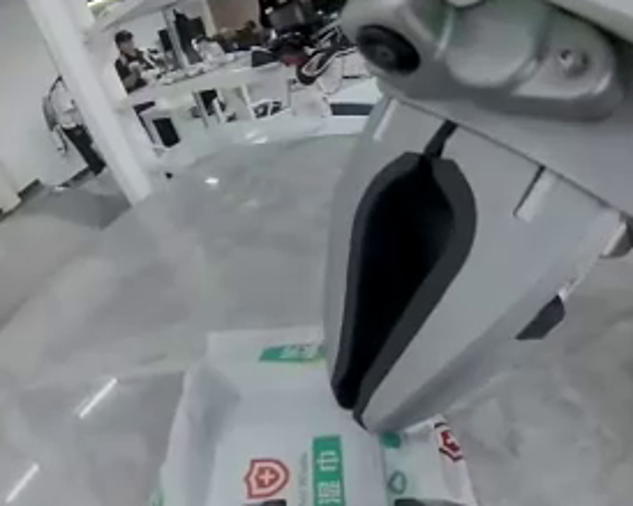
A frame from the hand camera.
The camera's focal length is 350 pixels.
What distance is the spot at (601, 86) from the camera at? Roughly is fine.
about 69mm
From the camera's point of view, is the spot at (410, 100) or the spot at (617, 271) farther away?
the spot at (617, 271)
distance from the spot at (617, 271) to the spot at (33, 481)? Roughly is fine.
about 423mm
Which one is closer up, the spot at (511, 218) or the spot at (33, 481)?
the spot at (511, 218)
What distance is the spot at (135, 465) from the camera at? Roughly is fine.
about 161mm
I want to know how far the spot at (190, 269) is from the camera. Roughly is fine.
about 306mm
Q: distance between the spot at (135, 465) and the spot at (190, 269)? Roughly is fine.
about 177mm
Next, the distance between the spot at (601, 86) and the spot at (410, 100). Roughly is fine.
about 65mm
